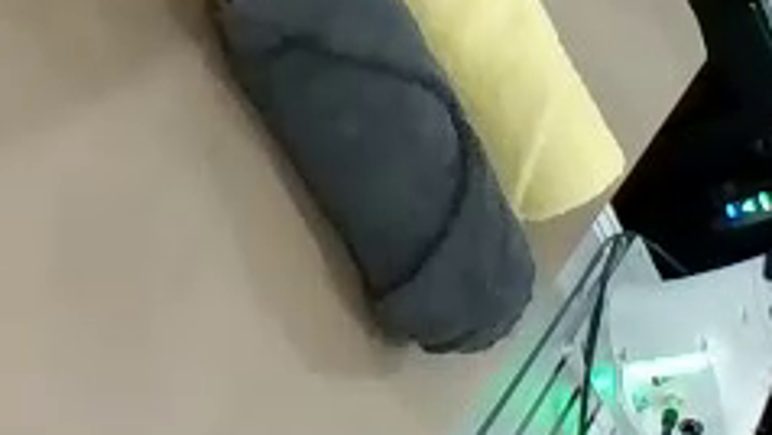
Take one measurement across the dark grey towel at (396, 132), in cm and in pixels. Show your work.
True size ≈ 7.7 cm
Edges: (306, 184), (455, 99)
Size in the image = √((455 - 306)² + (184 - 99)²) = 172 px
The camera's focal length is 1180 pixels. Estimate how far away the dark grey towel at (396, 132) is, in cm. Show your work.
Depth = focal length · true size / size in the image = 1180 · 7.7 / 172 = 52.8 cm
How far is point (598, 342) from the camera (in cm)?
105.1
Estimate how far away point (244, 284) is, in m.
0.489
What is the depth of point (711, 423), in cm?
103.9
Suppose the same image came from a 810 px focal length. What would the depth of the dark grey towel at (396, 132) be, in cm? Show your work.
Depth = focal length · true size / size in the image = 810 · 7.7 / 172 = 36.3 cm
